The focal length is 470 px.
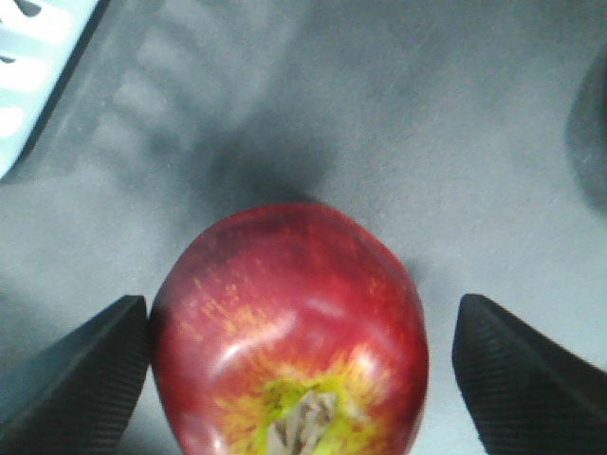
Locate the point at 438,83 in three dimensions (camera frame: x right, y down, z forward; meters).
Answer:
(0.046, -0.045, 0.165)

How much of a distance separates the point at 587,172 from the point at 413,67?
0.070 m

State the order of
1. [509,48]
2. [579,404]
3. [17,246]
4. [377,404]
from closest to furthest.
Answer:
[579,404] → [377,404] → [509,48] → [17,246]

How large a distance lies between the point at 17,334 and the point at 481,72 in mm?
200

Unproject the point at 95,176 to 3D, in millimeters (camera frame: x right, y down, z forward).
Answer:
(-79, -13, 177)

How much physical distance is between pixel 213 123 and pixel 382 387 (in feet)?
0.357

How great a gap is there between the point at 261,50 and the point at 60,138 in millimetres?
82

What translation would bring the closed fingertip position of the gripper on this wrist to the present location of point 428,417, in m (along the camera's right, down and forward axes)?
(0.046, 0.047, 0.059)

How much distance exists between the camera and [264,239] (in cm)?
11.5

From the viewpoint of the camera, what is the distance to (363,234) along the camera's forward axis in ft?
0.435

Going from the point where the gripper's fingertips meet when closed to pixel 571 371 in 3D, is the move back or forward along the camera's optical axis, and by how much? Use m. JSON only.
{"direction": "back", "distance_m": 0.037}

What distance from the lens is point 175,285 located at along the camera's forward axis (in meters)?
0.121

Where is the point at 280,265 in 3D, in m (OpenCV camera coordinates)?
(-0.006, 0.012, 0.110)

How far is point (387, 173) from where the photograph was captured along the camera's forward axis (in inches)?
6.68

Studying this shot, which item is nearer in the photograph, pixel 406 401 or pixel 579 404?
pixel 579 404

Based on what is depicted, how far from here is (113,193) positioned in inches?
6.99

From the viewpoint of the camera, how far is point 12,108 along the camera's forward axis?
161mm

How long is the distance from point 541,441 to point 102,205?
0.157m

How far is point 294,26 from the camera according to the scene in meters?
0.166

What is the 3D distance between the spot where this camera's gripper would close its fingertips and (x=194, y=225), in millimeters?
75

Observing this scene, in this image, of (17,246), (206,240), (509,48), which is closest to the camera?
(206,240)

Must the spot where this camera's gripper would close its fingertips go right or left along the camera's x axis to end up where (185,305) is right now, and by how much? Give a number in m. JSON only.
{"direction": "left", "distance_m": 0.030}

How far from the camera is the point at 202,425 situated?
0.105m

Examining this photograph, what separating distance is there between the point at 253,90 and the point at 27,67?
7.6 centimetres

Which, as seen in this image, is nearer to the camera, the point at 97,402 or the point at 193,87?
the point at 97,402

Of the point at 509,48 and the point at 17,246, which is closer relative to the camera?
the point at 509,48

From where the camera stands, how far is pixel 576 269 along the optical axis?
0.169 metres
